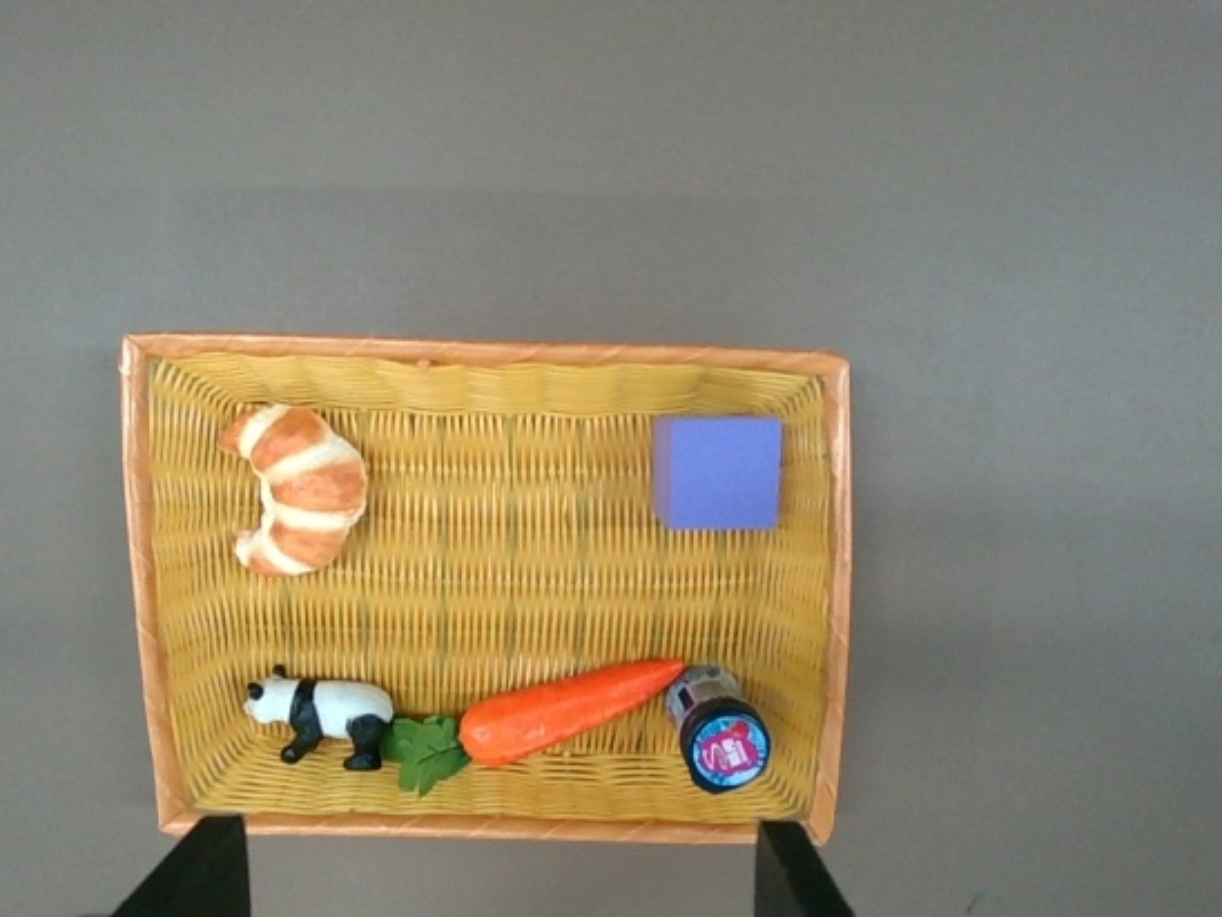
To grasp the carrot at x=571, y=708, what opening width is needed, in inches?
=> 1.3 inches
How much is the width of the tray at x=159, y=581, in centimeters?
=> 27.7 centimeters
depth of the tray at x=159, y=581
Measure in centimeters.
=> 48.6 centimeters
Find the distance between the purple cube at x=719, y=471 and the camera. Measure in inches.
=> 18.6 inches
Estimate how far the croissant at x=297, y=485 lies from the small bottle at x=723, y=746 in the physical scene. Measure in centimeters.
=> 27.5 centimeters
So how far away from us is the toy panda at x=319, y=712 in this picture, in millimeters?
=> 519 millimeters
